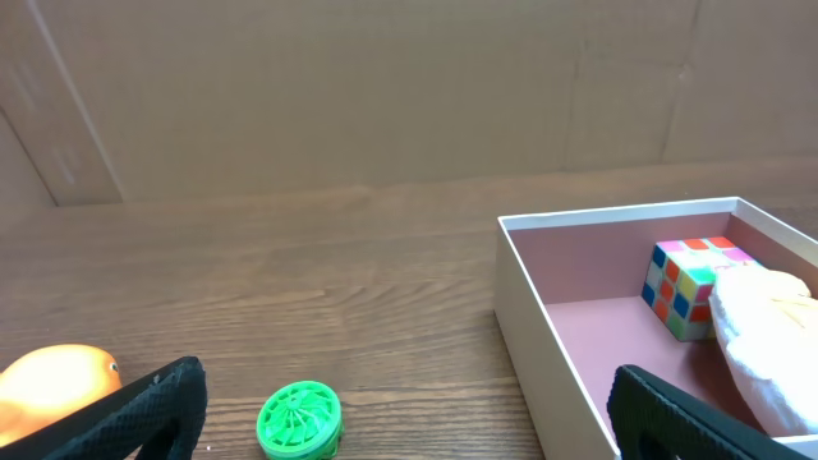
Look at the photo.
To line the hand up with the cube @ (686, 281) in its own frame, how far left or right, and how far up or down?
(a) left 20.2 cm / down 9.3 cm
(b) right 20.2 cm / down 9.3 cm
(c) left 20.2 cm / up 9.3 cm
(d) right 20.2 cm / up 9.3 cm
(b)
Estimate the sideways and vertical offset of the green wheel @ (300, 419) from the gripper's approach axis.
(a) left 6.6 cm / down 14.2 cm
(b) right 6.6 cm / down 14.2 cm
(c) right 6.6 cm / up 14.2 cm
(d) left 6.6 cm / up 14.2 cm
(a)
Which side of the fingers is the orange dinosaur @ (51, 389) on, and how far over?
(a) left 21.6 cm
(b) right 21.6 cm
(a)
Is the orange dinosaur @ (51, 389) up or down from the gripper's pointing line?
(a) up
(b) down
(b)
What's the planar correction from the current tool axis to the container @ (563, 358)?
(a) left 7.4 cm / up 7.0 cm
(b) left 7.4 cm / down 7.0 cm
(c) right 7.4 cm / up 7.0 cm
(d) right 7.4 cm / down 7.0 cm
(d)
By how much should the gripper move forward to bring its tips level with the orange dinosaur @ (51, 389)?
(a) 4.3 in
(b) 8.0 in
(a)
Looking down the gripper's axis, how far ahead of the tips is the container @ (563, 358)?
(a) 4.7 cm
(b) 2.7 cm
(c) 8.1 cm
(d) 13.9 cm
(c)
